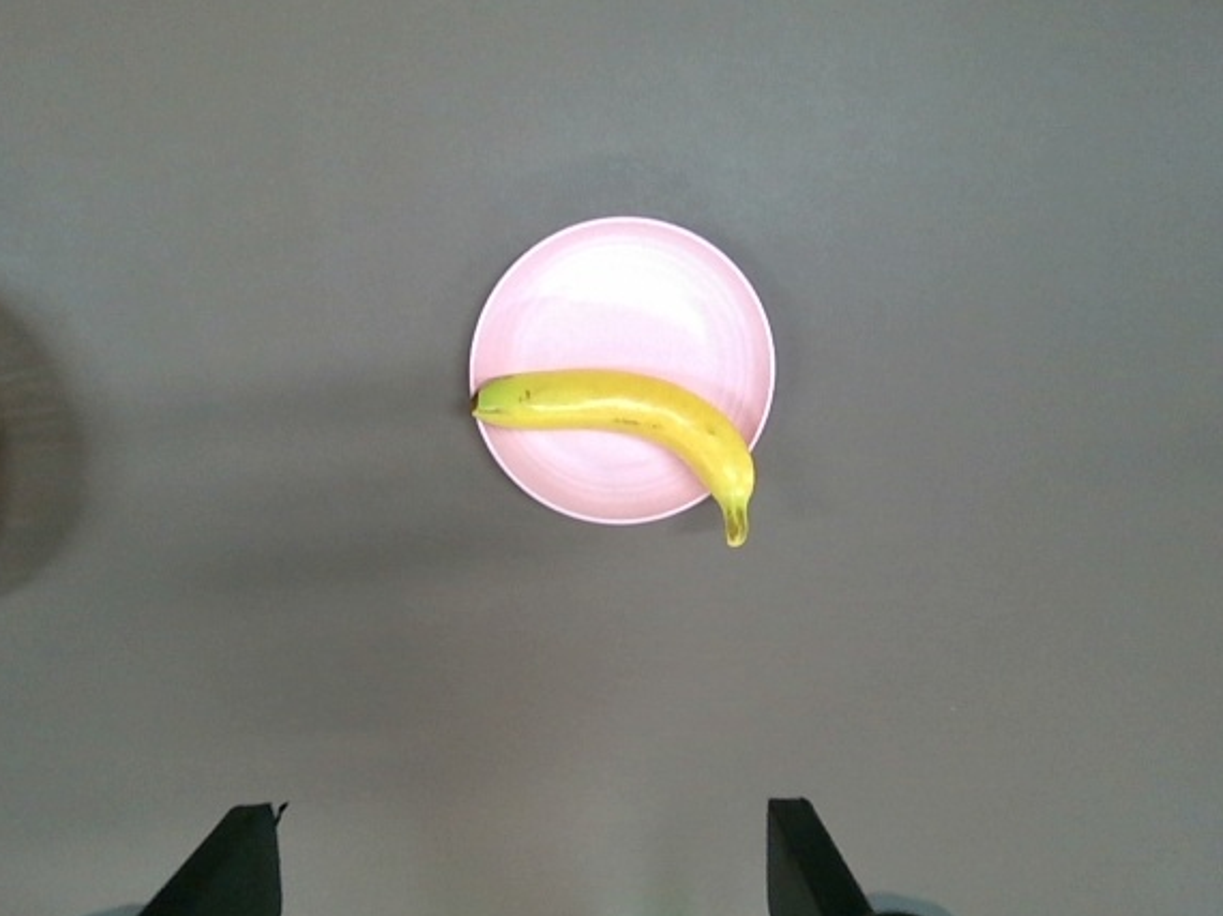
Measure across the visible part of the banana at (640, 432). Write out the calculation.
True span ≈ 16.3 cm
Opposite edges: (522, 373), (752, 489)
Span in pixels = √((752 - 522)² + (489 - 373)²) = 258 px
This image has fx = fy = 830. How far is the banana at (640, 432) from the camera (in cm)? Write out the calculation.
Distance = focal length · true span / span in pixels = 830 · 16.3 / 258 = 52.4 cm
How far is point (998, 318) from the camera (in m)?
0.557
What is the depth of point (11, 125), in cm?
50.9
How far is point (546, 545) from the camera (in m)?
0.594
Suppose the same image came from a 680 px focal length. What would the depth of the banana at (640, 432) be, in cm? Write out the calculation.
Distance = focal length · true span / span in pixels = 680 · 16.3 / 258 = 43.0 cm
